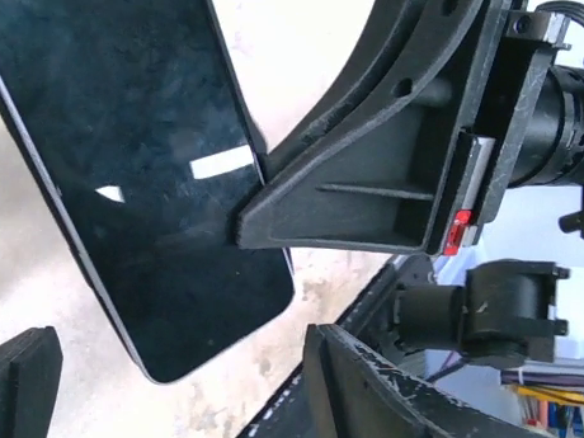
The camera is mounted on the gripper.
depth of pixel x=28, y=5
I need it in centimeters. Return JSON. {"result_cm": 14.3}
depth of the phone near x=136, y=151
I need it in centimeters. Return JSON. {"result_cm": 17.0}
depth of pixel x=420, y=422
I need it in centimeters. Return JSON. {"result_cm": 8.3}
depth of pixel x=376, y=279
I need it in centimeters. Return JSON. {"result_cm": 55.3}
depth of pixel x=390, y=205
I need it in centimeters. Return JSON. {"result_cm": 23.0}
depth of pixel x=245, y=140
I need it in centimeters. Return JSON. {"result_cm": 19.1}
